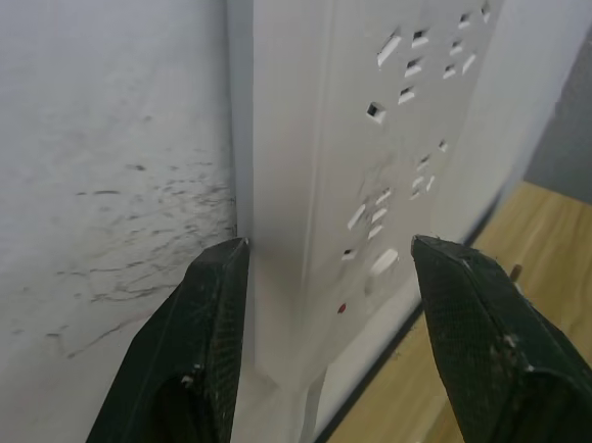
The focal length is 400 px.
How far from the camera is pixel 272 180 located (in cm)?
8.7

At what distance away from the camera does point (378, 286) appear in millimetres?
152

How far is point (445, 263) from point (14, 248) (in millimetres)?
79

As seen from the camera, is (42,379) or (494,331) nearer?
(494,331)

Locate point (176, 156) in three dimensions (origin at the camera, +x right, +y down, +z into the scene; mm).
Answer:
(-26, -14, 89)

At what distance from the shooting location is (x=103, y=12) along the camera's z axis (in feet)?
0.214

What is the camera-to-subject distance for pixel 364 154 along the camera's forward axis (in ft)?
0.321

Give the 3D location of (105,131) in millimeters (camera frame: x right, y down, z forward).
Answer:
(-34, -16, 74)

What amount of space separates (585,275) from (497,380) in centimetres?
45.6

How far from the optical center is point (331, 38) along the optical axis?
0.239 feet

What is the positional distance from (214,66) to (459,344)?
0.239ft

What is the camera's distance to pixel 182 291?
0.236 ft

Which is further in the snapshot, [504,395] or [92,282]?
[92,282]

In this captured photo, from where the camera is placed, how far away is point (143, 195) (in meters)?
0.086

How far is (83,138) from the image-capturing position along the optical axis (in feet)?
0.233

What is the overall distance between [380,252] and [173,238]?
2.72 inches

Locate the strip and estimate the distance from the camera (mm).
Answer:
(381, 154), 105 mm
